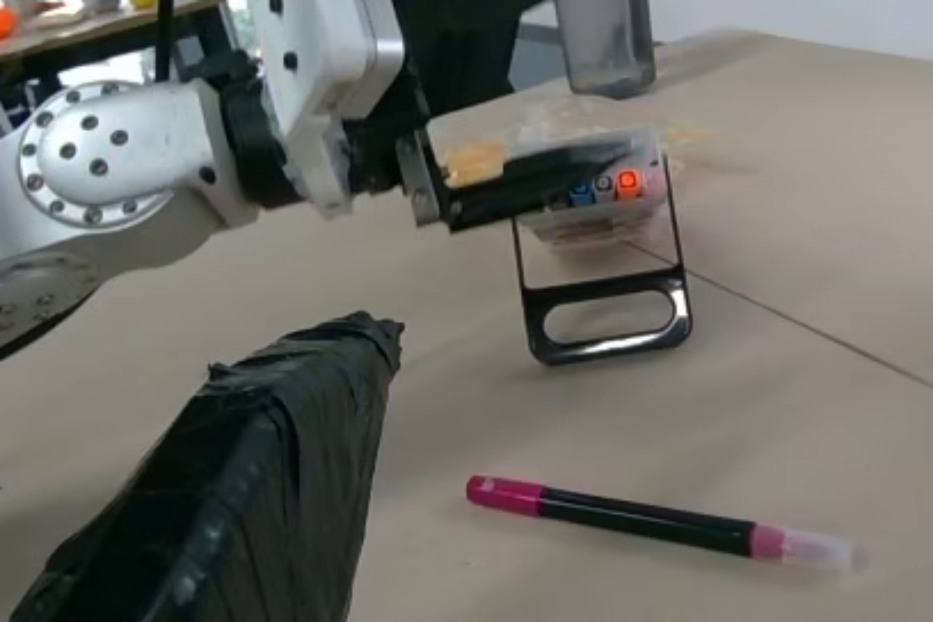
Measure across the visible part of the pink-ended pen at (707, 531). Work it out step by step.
True span ≈ 13.9 cm
Edge pixels: (466, 488), (851, 557)
Span in the image = √((851 - 466)² + (557 - 488)²) = 391 px
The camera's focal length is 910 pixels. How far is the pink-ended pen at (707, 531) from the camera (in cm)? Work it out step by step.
Depth = focal length · true span / span in the image = 910 · 13.9 / 391 = 32.4 cm
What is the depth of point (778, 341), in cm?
40.1
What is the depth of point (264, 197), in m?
0.32
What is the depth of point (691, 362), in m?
0.40
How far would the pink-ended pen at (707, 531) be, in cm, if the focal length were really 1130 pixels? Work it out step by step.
Depth = focal length · true span / span in the image = 1130 · 13.9 / 391 = 40.2 cm
